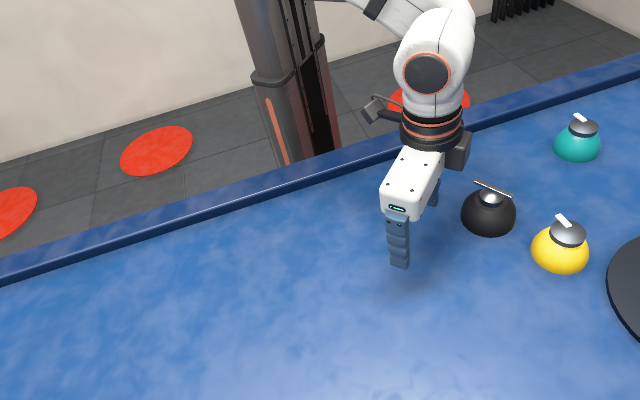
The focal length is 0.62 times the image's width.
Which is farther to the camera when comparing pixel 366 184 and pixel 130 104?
pixel 130 104

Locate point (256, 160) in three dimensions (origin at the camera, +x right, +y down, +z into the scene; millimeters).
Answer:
(-342, -213, 2159)

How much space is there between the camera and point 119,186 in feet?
7.246

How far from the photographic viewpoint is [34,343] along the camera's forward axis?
1.923 feet

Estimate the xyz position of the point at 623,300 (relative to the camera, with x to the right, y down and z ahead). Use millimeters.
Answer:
(361, 119, 477)

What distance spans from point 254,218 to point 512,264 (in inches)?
15.70

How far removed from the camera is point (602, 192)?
1.950 feet

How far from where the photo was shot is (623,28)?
2384 mm

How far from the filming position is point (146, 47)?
2338mm

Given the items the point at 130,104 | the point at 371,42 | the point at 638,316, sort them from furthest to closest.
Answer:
1. the point at 371,42
2. the point at 130,104
3. the point at 638,316

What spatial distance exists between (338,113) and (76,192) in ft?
5.044

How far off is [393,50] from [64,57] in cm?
198.6

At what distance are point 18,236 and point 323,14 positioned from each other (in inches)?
83.25

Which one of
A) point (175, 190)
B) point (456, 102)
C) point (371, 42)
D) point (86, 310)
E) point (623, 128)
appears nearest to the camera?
point (456, 102)

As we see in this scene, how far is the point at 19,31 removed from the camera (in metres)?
2.111

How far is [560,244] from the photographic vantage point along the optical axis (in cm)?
50.2

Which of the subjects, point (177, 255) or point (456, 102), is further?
point (177, 255)

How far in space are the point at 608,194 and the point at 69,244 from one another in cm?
85.8

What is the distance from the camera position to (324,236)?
627 mm

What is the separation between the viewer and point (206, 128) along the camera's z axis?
8.011ft

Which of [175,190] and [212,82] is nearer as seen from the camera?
[175,190]

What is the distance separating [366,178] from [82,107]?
2.416 meters

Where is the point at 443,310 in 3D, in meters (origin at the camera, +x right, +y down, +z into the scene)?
(0.159, 0.142, 0.515)
